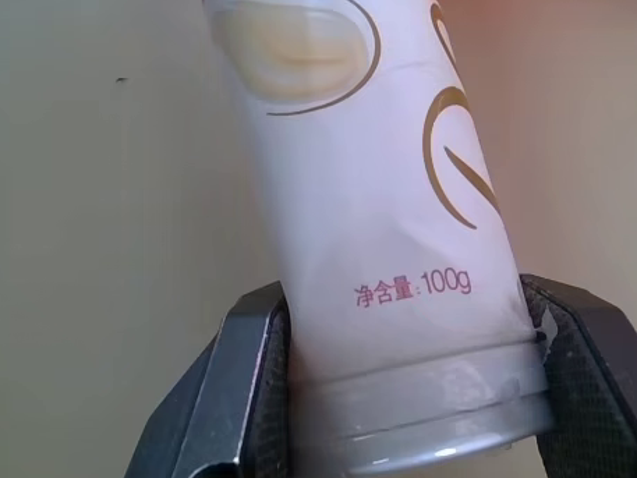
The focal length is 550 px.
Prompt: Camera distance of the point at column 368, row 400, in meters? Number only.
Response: 0.072

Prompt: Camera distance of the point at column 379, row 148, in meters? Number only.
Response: 0.082

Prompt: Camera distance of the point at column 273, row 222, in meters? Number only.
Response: 0.088

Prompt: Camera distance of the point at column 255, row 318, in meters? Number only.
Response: 0.078

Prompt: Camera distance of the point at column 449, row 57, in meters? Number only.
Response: 0.095

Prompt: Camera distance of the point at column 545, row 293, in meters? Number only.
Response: 0.080

